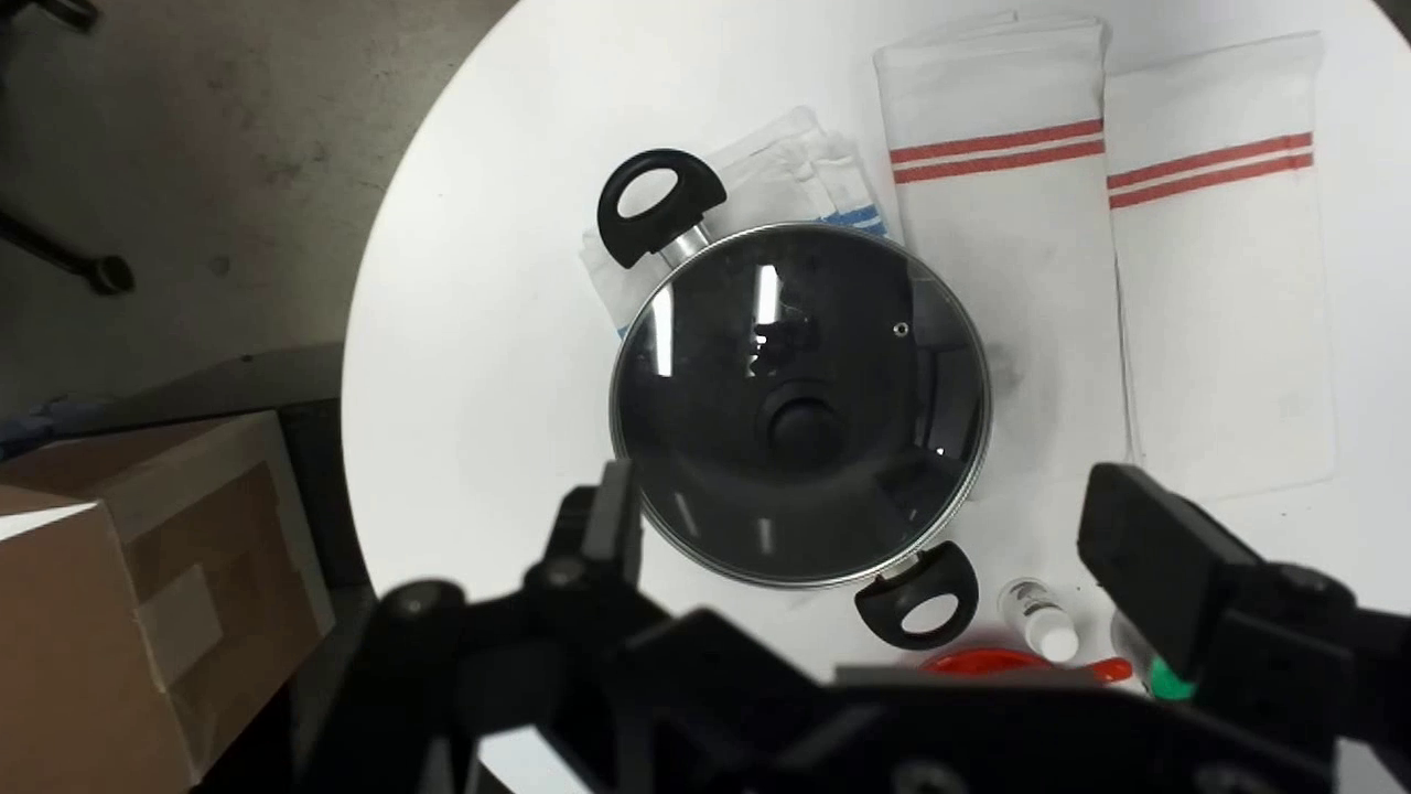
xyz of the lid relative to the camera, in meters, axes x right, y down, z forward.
(0.061, 0.075, 0.561)
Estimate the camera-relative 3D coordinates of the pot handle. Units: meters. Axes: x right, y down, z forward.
(-0.015, -0.131, 0.510)
